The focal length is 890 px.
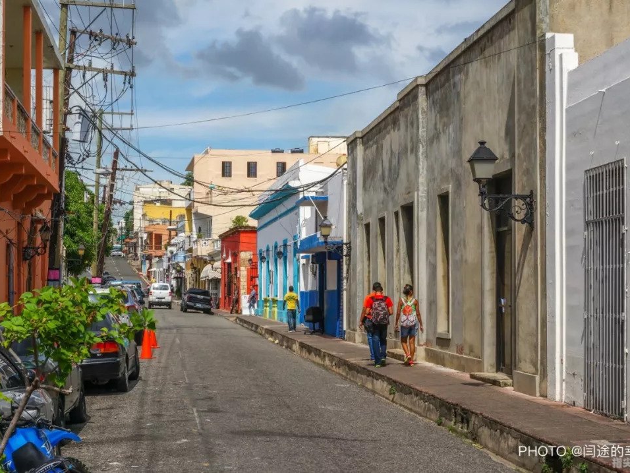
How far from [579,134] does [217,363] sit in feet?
37.6

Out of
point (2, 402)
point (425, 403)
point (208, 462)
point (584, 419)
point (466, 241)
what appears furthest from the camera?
point (466, 241)

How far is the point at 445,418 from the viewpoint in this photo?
1209 cm

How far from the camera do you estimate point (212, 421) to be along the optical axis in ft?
37.4

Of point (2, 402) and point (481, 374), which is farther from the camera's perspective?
point (481, 374)

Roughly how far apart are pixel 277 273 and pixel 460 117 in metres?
29.8

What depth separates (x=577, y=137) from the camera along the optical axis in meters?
11.6

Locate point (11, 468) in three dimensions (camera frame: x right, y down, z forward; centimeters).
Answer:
(-187, 143, 550)

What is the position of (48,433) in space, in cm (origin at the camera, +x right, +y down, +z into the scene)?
(-179, 132, 599)

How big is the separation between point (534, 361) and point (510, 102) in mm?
4088

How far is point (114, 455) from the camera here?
9086 millimetres

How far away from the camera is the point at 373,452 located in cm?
956

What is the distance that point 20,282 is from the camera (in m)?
23.6

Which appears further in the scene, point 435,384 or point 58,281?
point 58,281

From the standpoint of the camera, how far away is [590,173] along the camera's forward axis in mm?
11247

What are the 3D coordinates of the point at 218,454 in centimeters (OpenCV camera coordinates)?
(-98, 222, 911)

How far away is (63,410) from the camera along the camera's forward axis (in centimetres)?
997

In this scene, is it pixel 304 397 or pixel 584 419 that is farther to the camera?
pixel 304 397

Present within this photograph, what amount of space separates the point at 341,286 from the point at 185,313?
91.5 ft

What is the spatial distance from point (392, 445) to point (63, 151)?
1549 cm

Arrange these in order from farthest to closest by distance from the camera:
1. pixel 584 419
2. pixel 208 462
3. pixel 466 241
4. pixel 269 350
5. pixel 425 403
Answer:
pixel 269 350 → pixel 466 241 → pixel 425 403 → pixel 584 419 → pixel 208 462

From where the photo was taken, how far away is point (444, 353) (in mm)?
17494

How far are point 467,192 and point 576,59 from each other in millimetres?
4501
